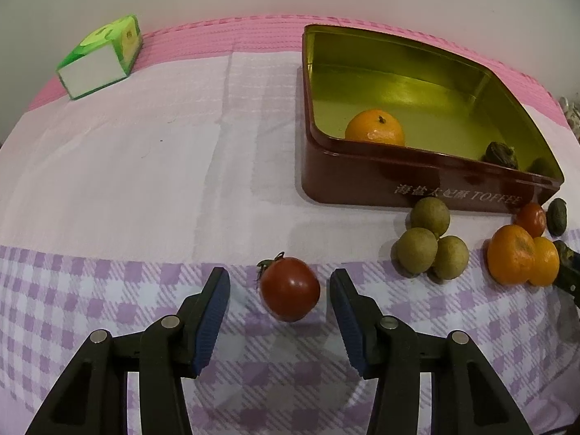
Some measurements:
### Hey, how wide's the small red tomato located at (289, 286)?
2.6 centimetres

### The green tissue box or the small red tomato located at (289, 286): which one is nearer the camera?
the small red tomato

